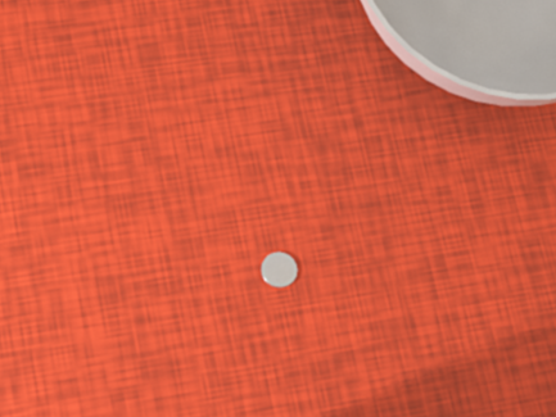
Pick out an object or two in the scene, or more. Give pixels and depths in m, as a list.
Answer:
- coin (279, 270): 0.727 m

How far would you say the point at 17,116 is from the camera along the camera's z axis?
73.5 centimetres

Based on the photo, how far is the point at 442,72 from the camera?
707mm

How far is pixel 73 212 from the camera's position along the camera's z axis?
0.723 m

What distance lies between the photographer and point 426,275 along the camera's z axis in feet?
2.430

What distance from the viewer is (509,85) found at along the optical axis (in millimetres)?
768

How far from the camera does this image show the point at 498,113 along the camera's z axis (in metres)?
0.778

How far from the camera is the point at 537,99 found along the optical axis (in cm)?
71.0

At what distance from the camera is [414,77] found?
77.7 centimetres
